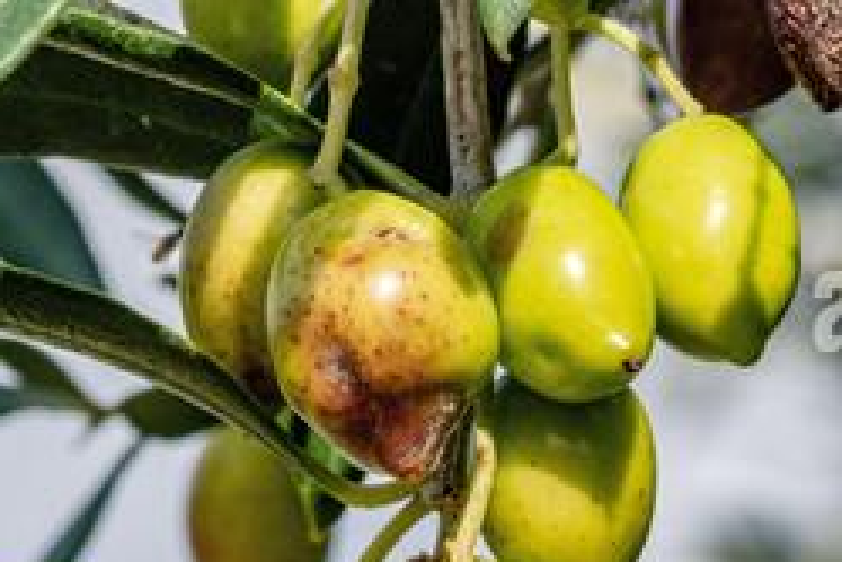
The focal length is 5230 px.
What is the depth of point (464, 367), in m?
0.42
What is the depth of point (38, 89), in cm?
46.9
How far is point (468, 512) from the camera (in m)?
0.42
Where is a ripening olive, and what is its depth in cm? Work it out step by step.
Position in the image: (380, 330)
Opposite edges: (353, 194), (414, 479)
Size in pixels = √((414 - 353)² + (479 - 194)²) = 291 px
Actual size ≈ 2.3 cm
Depth = focal length × actual size / size in pixels = 5230 × 2.3 / 291 = 41.3 cm
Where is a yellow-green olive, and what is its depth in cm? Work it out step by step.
Position in the image: (241, 255)
Opposite edges: (221, 363), (265, 143)
Size in pixels = √((265 - 221)² + (363 - 143)²) = 224 px
Actual size ≈ 1.9 cm
Depth = focal length × actual size / size in pixels = 5230 × 1.9 / 224 = 44.4 cm
